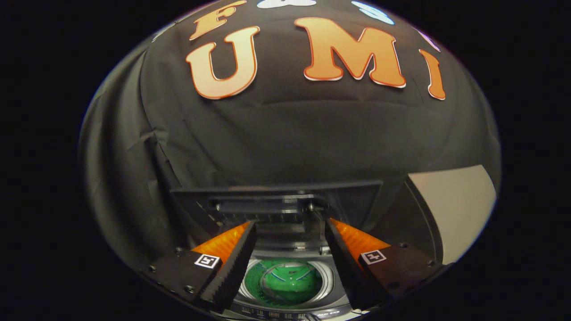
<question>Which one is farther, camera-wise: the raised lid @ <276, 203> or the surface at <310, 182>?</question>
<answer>the surface at <310, 182></answer>
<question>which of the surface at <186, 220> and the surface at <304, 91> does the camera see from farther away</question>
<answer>the surface at <186, 220></answer>
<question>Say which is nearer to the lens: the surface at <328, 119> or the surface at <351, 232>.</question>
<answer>the surface at <351, 232></answer>
